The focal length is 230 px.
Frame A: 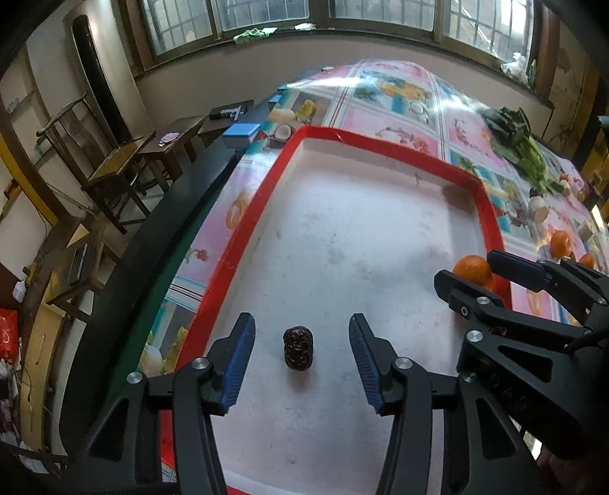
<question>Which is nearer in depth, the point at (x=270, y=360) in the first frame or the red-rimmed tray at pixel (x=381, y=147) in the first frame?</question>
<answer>the point at (x=270, y=360) in the first frame</answer>
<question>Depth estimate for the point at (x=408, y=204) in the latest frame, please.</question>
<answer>18.8 cm</answer>
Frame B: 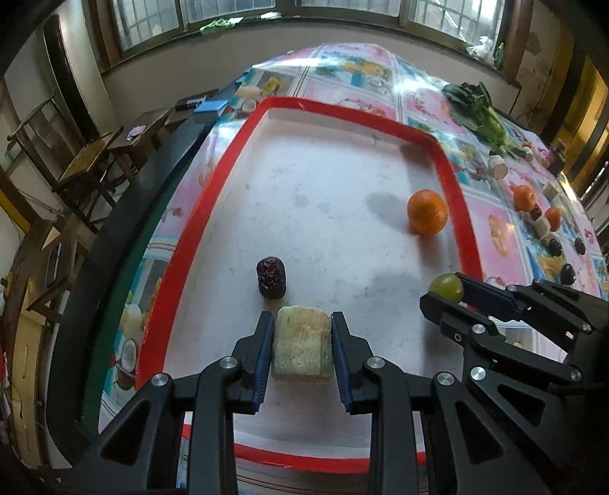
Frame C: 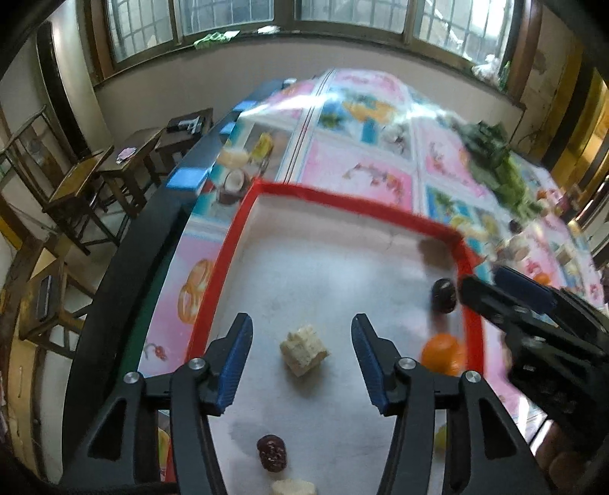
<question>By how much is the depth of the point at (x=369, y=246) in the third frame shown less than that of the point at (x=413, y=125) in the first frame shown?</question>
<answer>5.1 cm</answer>
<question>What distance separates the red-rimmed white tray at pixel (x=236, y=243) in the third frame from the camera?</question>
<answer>16.1 cm</answer>
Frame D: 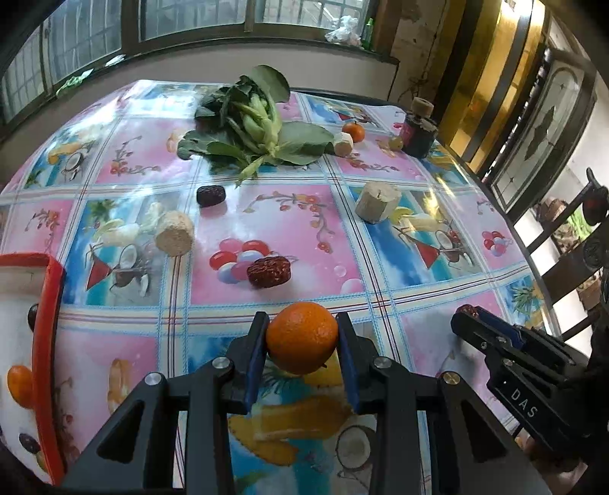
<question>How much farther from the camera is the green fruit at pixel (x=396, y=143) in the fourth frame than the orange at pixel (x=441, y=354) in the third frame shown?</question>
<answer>16.9 cm</answer>
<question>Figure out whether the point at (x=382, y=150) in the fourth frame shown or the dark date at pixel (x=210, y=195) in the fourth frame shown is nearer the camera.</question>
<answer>the dark date at pixel (x=210, y=195) in the fourth frame shown</answer>
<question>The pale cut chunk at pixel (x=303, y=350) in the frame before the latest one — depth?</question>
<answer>12.3 cm</answer>
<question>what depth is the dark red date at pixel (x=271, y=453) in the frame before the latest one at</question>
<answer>9.7 cm</answer>
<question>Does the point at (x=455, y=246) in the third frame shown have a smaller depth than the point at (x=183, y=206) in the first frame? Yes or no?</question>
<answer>yes</answer>
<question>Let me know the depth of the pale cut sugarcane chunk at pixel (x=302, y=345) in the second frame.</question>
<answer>8.8 cm</answer>
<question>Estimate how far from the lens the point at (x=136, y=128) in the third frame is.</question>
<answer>106.9 cm</answer>
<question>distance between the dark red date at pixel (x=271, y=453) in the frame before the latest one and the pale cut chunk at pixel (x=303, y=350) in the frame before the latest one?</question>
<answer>6.6 cm</answer>
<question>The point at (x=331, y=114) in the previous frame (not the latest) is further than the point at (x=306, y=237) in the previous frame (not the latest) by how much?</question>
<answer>5.4 cm</answer>
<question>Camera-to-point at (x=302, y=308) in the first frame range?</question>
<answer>14.6 cm</answer>
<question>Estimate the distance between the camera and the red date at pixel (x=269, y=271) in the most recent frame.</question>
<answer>14.5 cm</answer>
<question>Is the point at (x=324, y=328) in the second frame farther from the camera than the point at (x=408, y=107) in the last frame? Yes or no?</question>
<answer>no</answer>
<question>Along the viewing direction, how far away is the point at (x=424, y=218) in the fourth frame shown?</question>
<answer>21.9 cm</answer>
